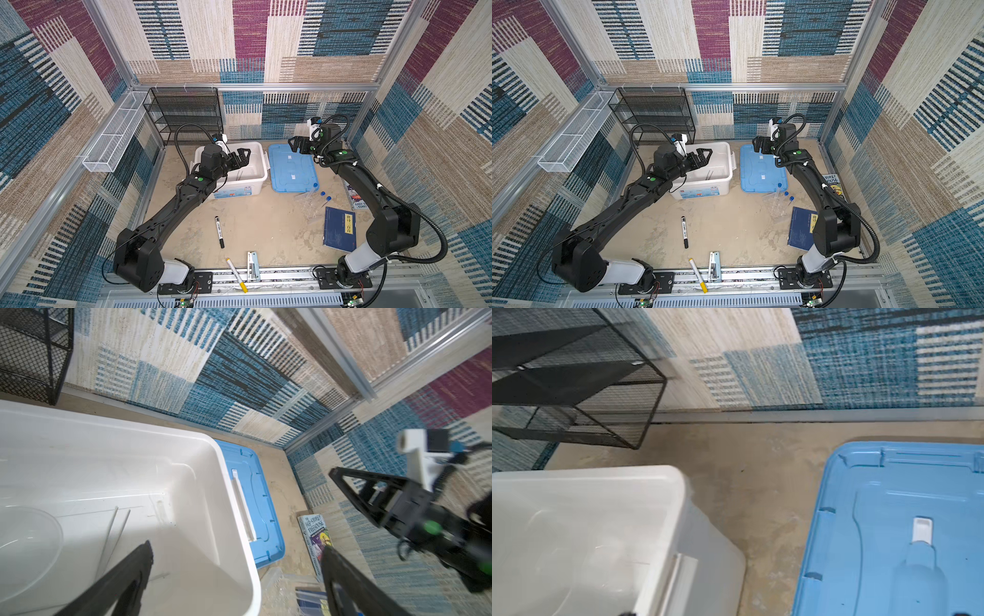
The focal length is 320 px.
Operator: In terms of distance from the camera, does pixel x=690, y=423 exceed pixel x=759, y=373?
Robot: Yes.
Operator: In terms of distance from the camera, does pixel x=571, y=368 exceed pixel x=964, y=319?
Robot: Yes.
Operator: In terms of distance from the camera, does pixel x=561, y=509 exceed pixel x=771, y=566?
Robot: Yes.
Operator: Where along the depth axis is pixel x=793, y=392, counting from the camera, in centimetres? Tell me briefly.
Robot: 49.2 centimeters, roughly.
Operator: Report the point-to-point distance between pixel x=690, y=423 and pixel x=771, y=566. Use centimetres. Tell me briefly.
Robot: About 30.5 centimeters, straight-line.
